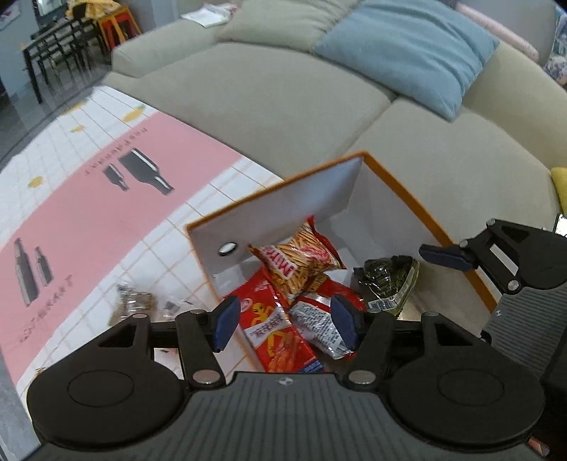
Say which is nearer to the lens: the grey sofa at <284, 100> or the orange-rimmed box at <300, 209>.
The orange-rimmed box

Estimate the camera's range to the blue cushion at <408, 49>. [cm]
About 49.6cm

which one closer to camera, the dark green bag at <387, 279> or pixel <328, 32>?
The dark green bag at <387, 279>

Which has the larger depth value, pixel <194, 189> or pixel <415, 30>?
Pixel <415, 30>

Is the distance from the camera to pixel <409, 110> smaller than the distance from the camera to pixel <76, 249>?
No

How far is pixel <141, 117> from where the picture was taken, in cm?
About 52.0cm

